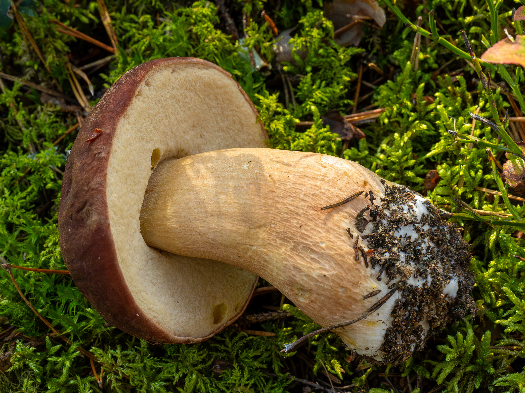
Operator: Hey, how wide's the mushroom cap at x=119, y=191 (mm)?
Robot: 91 mm
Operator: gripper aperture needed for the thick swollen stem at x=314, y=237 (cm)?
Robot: 4.7 cm
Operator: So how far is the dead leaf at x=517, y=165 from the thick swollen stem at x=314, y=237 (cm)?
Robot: 6.5 cm
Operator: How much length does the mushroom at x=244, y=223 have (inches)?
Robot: 5.5 in
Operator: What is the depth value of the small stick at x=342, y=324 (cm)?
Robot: 15.2 cm
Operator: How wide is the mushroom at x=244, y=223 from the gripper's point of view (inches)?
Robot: 3.0 in
